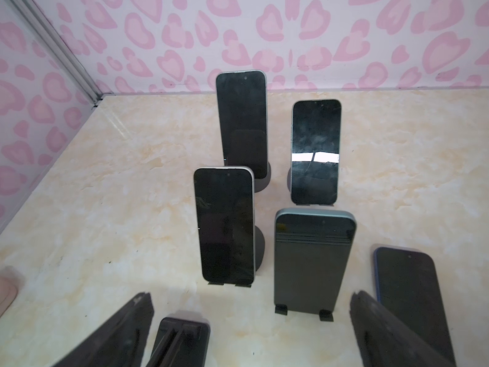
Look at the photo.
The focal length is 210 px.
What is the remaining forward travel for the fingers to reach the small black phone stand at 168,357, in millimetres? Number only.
62

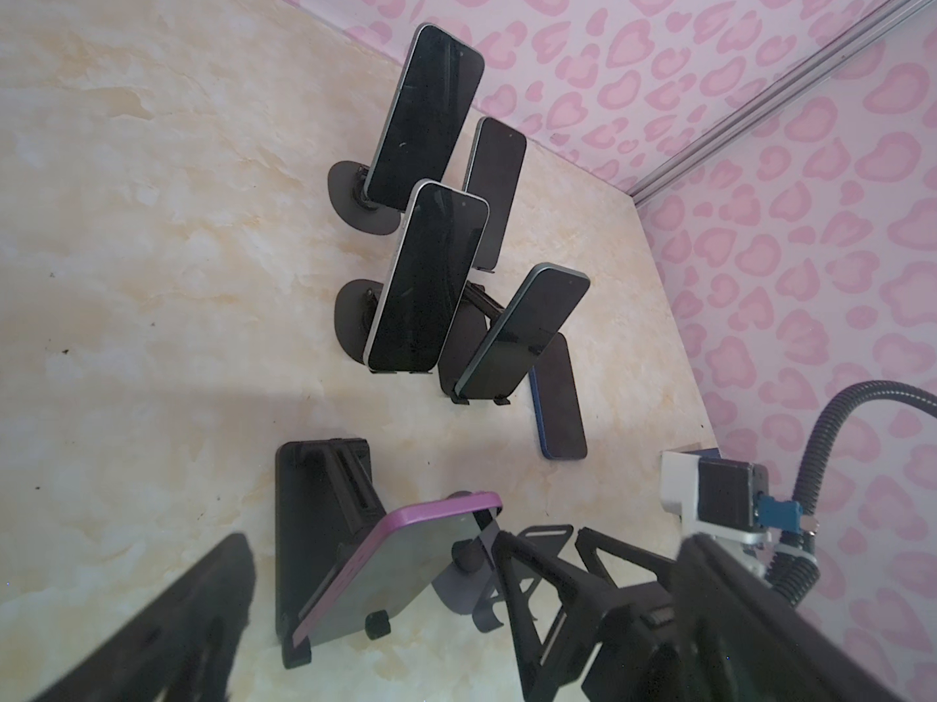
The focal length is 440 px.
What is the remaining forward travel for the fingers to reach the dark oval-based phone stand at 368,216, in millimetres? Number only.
388

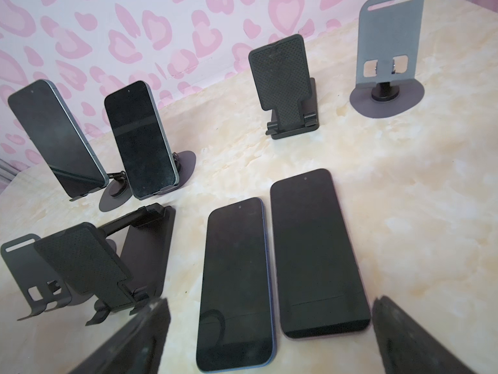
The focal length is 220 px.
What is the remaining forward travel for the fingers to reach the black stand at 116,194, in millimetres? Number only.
269

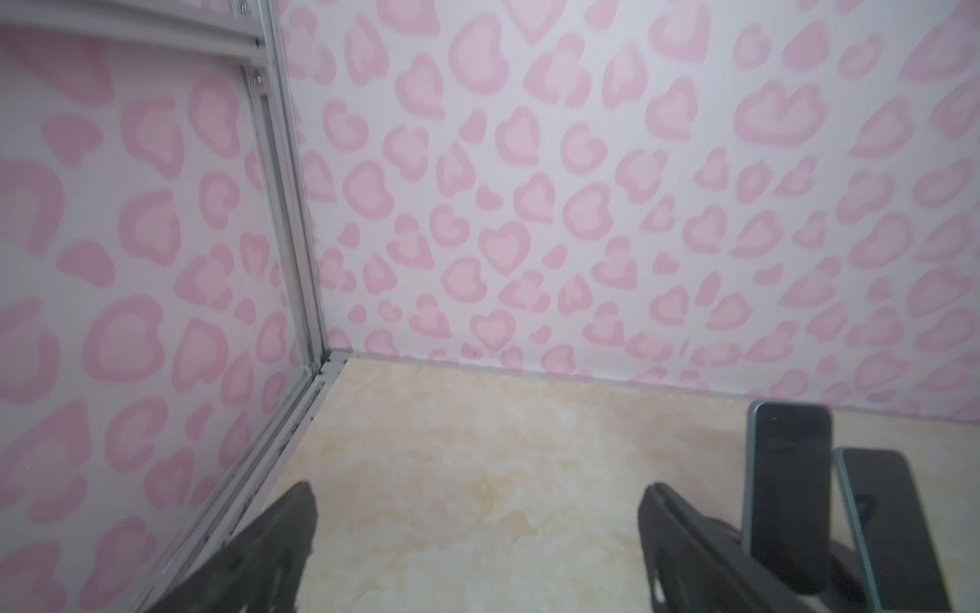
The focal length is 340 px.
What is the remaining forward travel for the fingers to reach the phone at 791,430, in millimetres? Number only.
148

